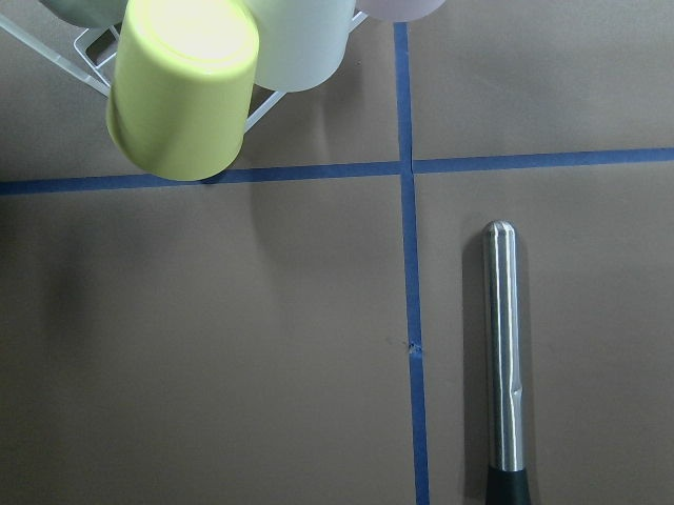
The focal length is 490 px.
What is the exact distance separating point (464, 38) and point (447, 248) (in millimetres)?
154

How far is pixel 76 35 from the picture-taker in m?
0.36

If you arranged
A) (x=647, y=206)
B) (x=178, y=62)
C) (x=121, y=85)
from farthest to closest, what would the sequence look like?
(x=647, y=206) > (x=121, y=85) > (x=178, y=62)

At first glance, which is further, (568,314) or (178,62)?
(568,314)

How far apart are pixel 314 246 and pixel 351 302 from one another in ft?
0.16

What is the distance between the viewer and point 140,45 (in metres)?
0.20

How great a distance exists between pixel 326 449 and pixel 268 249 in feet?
0.50

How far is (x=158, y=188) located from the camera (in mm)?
362

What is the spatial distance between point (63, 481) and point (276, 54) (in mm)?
342

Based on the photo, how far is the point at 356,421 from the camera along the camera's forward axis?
0.36 m

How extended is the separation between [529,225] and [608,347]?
0.347 feet

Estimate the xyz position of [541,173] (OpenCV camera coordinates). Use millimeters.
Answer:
(149, -60, 356)

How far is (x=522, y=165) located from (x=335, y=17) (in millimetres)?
190

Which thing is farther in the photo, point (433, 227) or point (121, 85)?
point (433, 227)

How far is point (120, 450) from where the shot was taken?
36.3 cm

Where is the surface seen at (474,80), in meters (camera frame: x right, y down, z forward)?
(0.100, -0.128, 0.357)

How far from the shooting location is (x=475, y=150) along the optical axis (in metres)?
0.36

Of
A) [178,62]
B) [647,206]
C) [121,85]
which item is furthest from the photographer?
[647,206]

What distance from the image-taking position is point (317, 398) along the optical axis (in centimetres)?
36.0

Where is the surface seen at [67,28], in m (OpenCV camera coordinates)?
(-0.201, -0.169, 0.363)

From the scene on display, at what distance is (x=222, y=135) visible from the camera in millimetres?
250

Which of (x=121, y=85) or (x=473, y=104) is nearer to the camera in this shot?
(x=121, y=85)

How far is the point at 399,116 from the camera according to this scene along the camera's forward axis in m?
0.36
